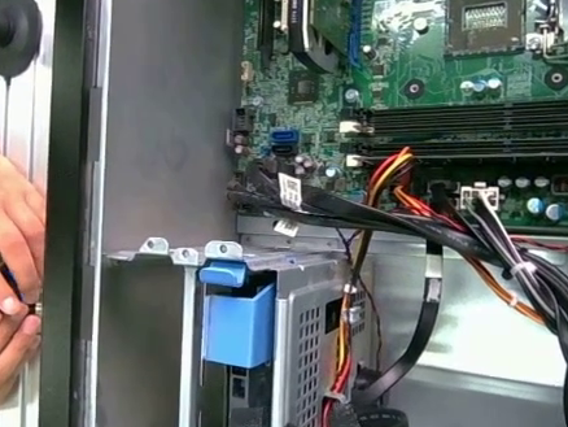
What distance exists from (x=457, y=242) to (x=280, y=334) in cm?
10.0

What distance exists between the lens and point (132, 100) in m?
0.261

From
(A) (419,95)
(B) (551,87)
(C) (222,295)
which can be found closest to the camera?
(C) (222,295)

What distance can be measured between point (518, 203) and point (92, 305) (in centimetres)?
22.3

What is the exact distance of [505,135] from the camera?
0.938ft

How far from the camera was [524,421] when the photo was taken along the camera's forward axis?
0.298 m

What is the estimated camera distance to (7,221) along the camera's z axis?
1.401ft

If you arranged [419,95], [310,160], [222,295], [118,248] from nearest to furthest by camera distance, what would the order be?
1. [222,295]
2. [118,248]
3. [419,95]
4. [310,160]

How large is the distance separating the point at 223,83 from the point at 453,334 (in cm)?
21.6

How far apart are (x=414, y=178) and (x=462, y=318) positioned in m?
0.090

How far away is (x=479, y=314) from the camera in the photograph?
0.310 metres

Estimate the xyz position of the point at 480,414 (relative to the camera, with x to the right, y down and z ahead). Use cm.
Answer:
(11.6, 11.9, 30.8)

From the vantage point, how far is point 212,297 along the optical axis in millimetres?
202

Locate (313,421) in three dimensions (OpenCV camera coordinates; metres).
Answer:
(0.013, 0.096, 0.239)

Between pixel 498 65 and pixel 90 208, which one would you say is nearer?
pixel 90 208

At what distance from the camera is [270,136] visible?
0.347m

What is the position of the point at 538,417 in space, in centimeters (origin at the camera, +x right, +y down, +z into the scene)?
(14.4, 11.5, 29.5)

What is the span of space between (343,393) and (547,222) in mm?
142

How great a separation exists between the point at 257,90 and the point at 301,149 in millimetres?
54

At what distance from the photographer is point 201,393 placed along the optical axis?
0.209 meters

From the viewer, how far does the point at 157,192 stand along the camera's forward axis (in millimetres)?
283

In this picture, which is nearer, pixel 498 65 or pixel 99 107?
pixel 99 107

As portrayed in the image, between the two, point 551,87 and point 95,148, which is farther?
point 551,87
